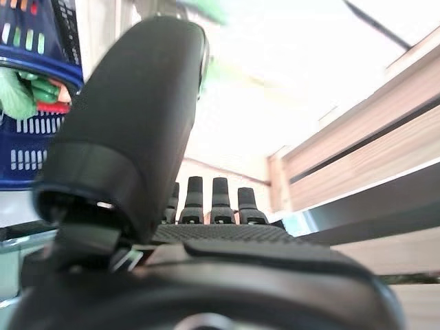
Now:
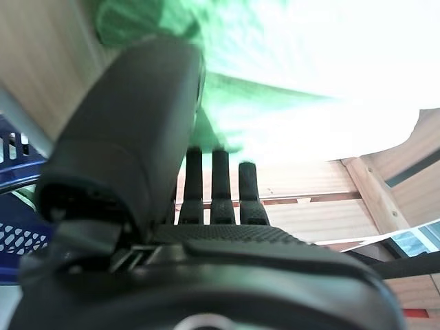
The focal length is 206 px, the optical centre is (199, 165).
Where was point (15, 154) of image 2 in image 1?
[10, 41]
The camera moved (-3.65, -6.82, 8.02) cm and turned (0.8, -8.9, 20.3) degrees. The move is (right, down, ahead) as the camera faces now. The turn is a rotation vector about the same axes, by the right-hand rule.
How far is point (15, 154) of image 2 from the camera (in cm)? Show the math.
In image 1: (10, 41)
Lens distortion: small
Corrected for the turn = (10, 41) rotated by (-0.8, 8.9, -20.3) degrees = (37, 118)
Parallax in y = 118 - 154 = -36 px
Pixels from centre = 118 - 165 = -47 px
Depth = (focal length × move down - pixels from centre × move ahead) / parallax = (206 × (-6.82) - (-47) × 8.02) / (-36) = (-1404.92 - (-376.94)) / (-36) = -1027.98 / (-36) = 28.6 cm
